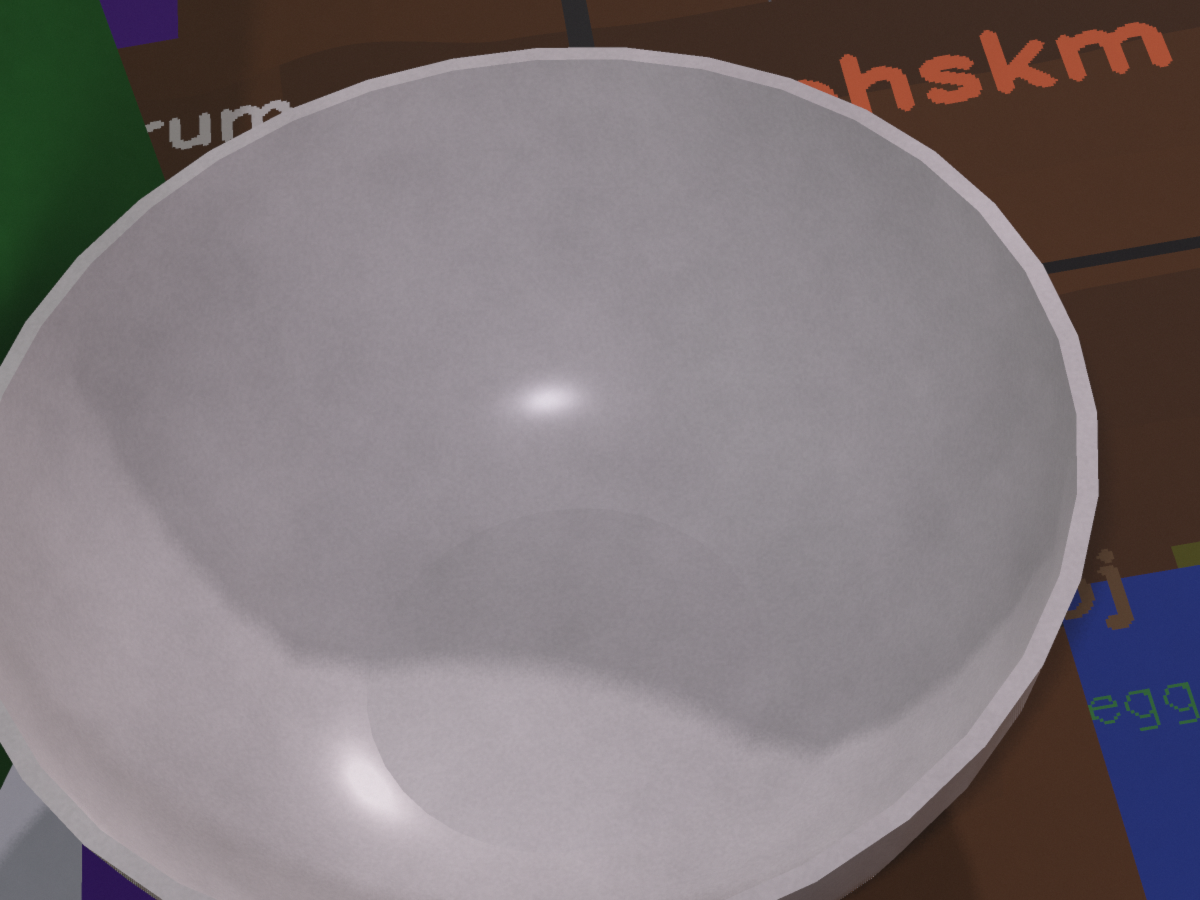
Say the depth of the bowl located at (537, 495).
Answer:
Maybe 16.9 inches.
Distance from camera: which is greater, pixel (536, 469) or pixel (49, 704)?
Answer:
Pixel (536, 469) is further away.
Tell me the distance from the viewpoint to pixel (412, 98).
Answer:
Roughly 16.1 inches.
What distance is pixel (797, 394) from the camera at?
Answer:
Close to 16.4 inches.
the depth at pixel (913, 290)?
Answer:
It's 15.5 inches away.
In three-dimensional space, how far apart are pixel (49, 704) and the bowl located at (537, 495)?
Answer:
Estimated: 4.1 inches.
Checking: how far is pixel (448, 815) from my camera right now?
Answer:
Estimated at 15.4 inches.
